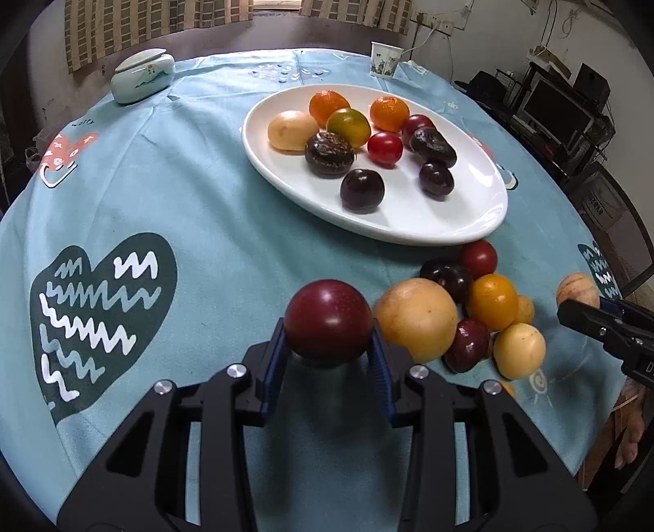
The actual distance between the white plate at column 409, row 235 and the round blue tablecloth at column 184, row 205 is close to 16.0 cm.
The true width of the dark red plum at column 327, row 311 is 3.7 cm.
Of the round blue tablecloth at column 184, row 205 and the paper cup at column 384, row 59, the camera is closer to the round blue tablecloth.
The 3D distance between the dark red plum at column 327, row 311 and the paper cup at column 384, row 59 comes to 54.9 cm.
